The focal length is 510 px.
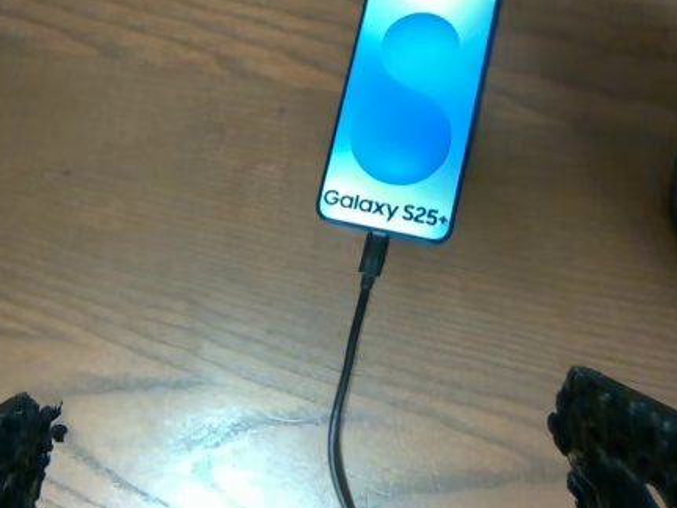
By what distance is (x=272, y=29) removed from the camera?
30.5 cm

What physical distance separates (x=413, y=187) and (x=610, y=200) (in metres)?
0.103

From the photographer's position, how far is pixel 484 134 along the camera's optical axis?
0.960ft

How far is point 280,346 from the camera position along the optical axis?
0.283 m

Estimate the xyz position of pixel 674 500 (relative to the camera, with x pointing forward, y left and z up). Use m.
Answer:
(0.071, -0.043, -0.032)

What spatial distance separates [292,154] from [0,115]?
0.642 ft

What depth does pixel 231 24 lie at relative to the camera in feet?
1.007

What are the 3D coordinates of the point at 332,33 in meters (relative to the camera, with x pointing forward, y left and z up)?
(0.303, 0.004, 0.132)

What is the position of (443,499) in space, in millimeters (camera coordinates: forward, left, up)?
(271, -53, -126)

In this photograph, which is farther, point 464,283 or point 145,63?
point 145,63

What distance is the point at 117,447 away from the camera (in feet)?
0.918

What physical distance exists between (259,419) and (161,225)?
0.410ft

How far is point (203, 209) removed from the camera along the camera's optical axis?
294 millimetres

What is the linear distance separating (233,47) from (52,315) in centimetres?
19.6

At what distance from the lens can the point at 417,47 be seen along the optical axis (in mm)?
291

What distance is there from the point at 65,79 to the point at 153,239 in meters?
0.124

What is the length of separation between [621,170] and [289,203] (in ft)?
0.588

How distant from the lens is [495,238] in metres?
0.286

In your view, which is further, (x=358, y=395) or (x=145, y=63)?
(x=145, y=63)

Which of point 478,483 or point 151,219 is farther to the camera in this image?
point 151,219

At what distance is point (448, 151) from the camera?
0.933 feet
